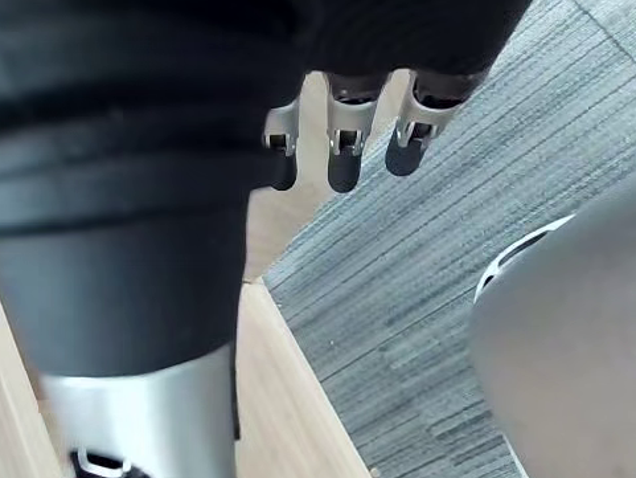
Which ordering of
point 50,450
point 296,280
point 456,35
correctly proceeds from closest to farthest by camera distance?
point 456,35
point 50,450
point 296,280

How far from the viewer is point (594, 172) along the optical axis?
0.569m

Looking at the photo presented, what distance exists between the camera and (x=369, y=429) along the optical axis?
2.018 ft

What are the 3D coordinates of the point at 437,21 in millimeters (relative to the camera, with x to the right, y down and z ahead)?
(21, -39, 78)

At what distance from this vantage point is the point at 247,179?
56 mm

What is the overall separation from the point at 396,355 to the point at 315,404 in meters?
0.148

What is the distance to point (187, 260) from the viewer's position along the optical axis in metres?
0.049

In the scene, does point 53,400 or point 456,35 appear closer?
point 53,400

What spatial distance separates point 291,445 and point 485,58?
606 mm

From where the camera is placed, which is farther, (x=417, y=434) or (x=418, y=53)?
(x=417, y=434)

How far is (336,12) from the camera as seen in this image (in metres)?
0.067

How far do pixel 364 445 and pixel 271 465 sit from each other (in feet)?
0.493

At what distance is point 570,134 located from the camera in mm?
587

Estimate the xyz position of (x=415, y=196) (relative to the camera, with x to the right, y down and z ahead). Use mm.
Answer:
(150, -64, 646)

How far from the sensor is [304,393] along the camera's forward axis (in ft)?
1.981

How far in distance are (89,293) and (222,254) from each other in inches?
0.68

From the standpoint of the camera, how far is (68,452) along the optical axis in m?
0.051

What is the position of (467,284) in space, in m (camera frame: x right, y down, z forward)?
(0.217, 0.067, 0.601)

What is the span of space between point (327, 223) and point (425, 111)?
549 mm

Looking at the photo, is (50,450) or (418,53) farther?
(50,450)

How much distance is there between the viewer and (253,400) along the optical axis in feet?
2.026

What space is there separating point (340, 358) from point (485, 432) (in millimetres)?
231

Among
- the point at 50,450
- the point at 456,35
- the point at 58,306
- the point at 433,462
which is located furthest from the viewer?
the point at 433,462
